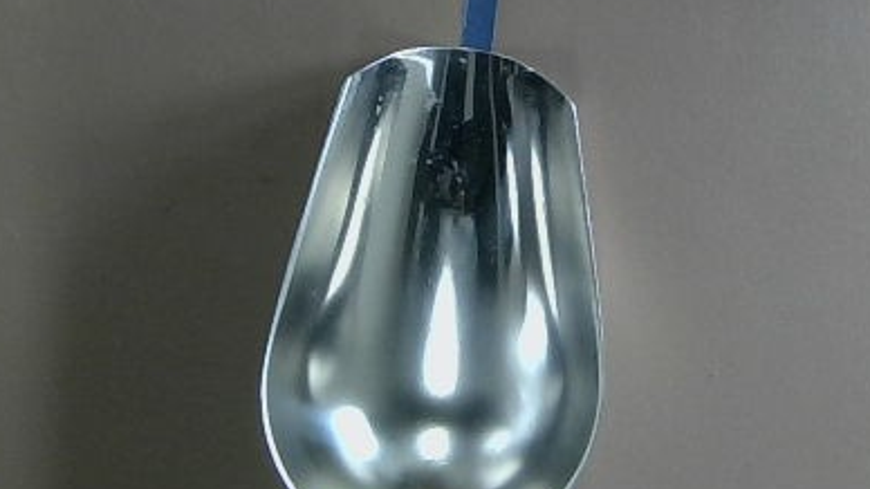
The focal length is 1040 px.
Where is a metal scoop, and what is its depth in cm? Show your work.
Position in the image: (433, 344)
Edges: (277, 317), (599, 397)
Size in the image = sqrt((599 - 277)^2 + (397 - 317)^2) = 332 px
Real size: about 9.7 cm
Depth = focal length * real size / size in the image = 1040 * 9.7 / 332 = 30.4 cm
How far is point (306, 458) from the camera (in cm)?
29.8
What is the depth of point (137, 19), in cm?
32.9
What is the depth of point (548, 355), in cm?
31.0
